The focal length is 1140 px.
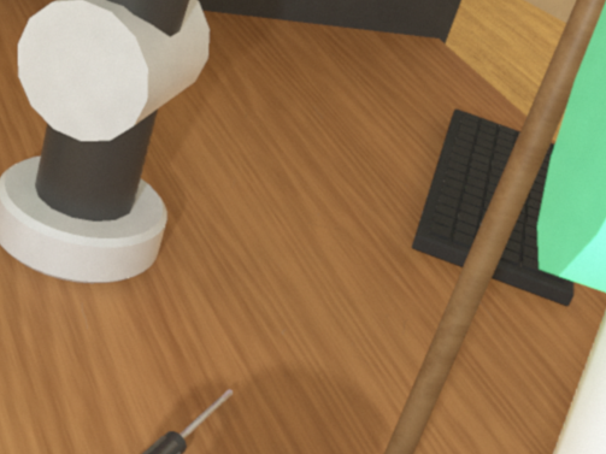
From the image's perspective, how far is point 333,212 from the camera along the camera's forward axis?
0.921 meters

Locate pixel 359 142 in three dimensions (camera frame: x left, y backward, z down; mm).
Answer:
(-52, -1054, -78)

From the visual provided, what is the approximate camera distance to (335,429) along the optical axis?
26.93 inches

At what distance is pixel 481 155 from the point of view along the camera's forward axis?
1.065 metres

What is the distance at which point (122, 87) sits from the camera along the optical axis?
26.29 inches

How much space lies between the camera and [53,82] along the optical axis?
0.681m

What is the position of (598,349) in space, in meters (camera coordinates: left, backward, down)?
(-0.065, -0.255, 0.027)

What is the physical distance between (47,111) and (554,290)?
16.62 inches

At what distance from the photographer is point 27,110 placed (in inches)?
36.21

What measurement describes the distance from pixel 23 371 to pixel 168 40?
0.700 feet

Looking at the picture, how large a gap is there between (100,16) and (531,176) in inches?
11.90

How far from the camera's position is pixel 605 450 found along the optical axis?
241 mm

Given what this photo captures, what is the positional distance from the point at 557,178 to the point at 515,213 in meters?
0.188

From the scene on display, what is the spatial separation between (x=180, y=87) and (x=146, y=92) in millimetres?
64

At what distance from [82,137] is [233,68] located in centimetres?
44.8

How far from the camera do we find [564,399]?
30.88 inches

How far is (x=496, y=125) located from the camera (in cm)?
115.1

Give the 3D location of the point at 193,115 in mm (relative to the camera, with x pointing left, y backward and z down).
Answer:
(97, -1002, -99)
